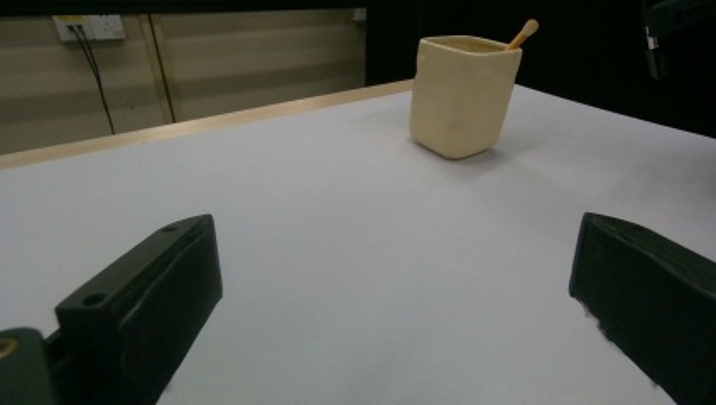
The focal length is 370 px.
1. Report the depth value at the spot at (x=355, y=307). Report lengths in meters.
Around 0.22 m
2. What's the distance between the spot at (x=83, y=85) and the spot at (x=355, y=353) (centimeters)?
Around 141 cm
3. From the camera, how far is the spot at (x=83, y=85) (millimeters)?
Around 1180 mm
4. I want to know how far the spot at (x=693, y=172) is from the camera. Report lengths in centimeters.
Around 40 cm
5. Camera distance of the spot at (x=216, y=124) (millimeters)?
Around 495 mm
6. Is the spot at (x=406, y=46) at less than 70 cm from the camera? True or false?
False
